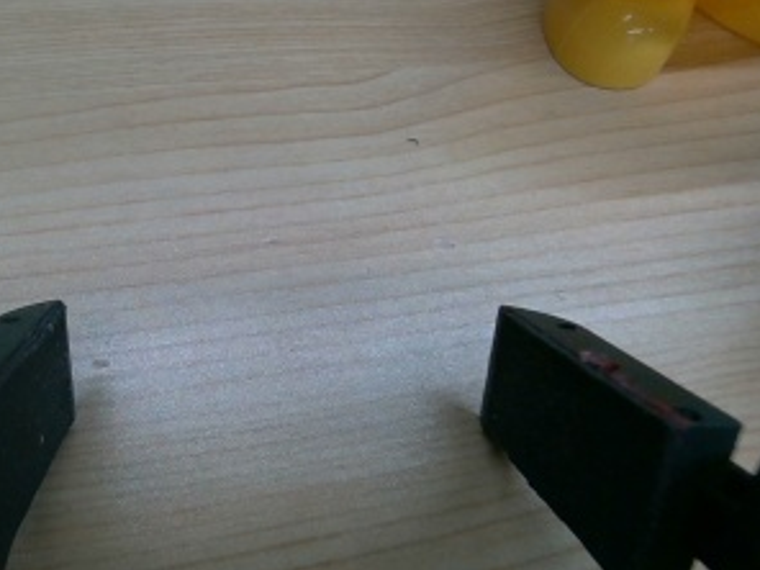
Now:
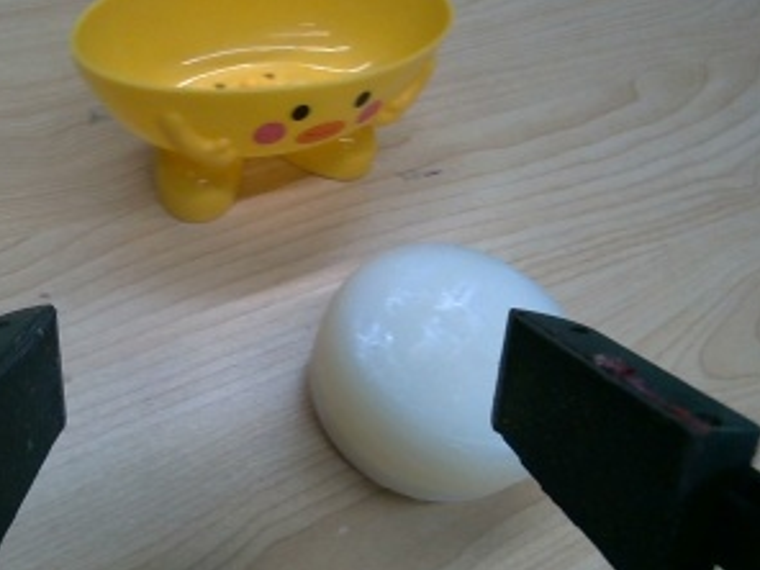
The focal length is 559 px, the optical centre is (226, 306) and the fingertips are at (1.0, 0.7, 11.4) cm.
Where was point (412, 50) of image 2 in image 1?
out of view
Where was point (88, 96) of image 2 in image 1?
out of view
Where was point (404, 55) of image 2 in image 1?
out of view
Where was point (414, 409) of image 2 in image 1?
out of view
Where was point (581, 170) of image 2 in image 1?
out of view
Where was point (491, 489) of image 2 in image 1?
out of view
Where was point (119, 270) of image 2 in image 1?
[507, 129]
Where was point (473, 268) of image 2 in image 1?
out of view
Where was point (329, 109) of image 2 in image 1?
out of view
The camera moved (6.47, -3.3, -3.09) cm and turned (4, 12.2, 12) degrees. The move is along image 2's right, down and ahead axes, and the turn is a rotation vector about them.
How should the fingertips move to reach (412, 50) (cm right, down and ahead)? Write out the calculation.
In image 1: out of view, so can't triangulate
Depth ≈ 19.3 cm
Right of the camera = (x - centre x) × depth / focal length = (412 - 226) × 19.3 / 559 = 6.4 cm
Down from the camera = (y - centre y) × depth / focal length = (50 - 306) × 19.3 / 559 = -8.8 cm
From the fingertips = (right, down, depth) - fingertips = (6.4, -8.8, 19.3) - (1.0, 0.7, 11.4) = (5.4, -9.5, 7.9) cm
Between the fingers? no
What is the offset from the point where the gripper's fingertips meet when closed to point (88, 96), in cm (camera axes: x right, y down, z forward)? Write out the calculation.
In image 1: out of view, so can't triangulate
Depth ≈ 23.1 cm
Right of the camera = (x - centre x) × depth / focal length = (88 - 226) × 23.1 / 559 = -5.7 cm
Down from the camera = (y - centre y) × depth / focal length = (96 - 306) × 23.1 / 559 = -8.7 cm
From the fingertips = (right, down, depth) - fingertips = (-5.7, -8.7, 23.1) - (1.0, 0.7, 11.4) = (-6.7, -9.4, 11.7) cm
Between the fingers? no
